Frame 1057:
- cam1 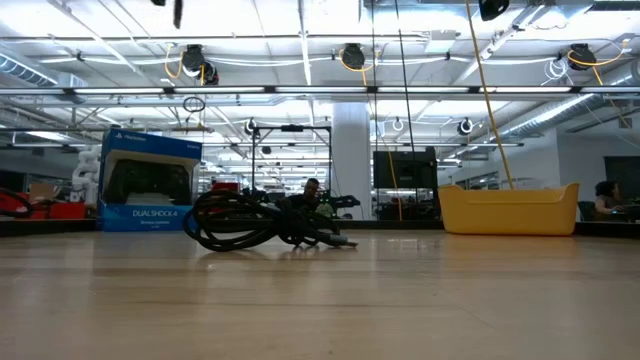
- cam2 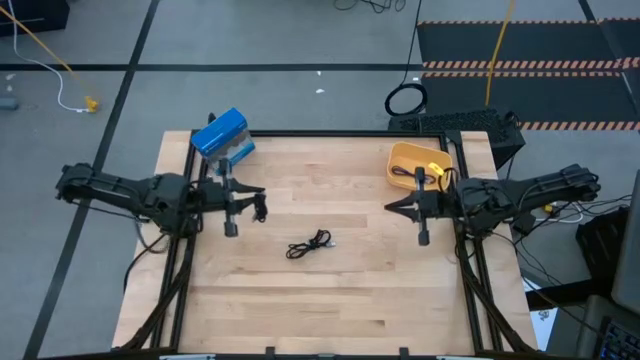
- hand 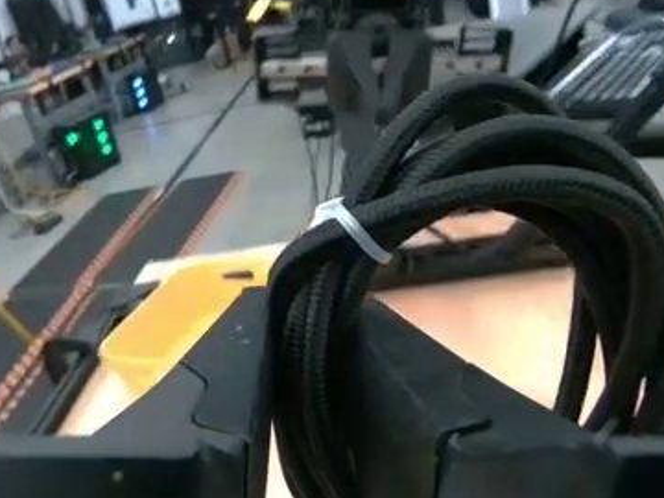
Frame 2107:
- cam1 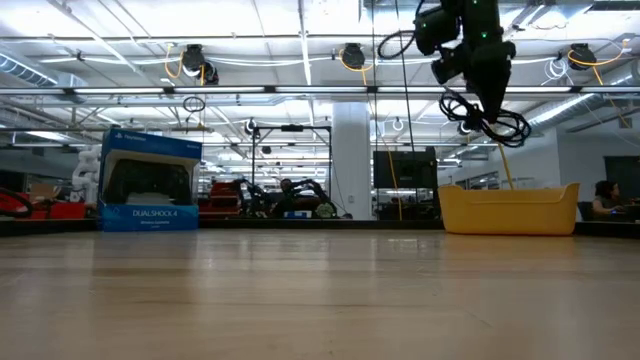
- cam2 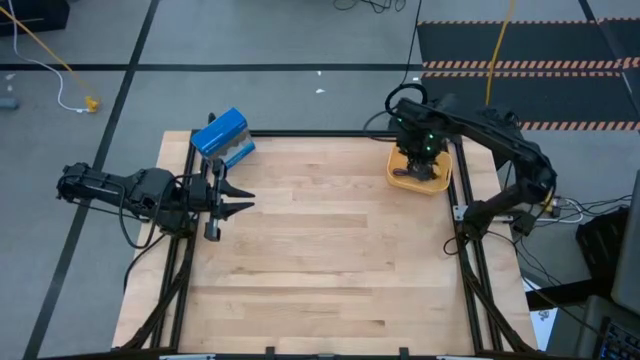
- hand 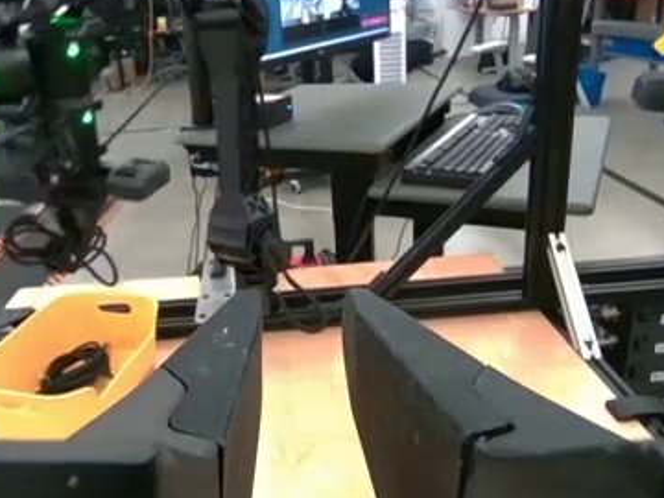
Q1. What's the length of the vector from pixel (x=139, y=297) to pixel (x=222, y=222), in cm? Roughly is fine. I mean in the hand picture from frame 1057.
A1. roughly 239 cm

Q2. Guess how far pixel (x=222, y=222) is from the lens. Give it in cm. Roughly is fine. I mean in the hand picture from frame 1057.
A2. It's roughly 317 cm from the lens.

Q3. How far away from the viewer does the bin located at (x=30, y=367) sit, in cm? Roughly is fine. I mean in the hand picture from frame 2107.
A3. I'd say 64 cm.

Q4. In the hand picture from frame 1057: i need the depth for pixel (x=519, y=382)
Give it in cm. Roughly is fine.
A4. 57 cm from the camera.

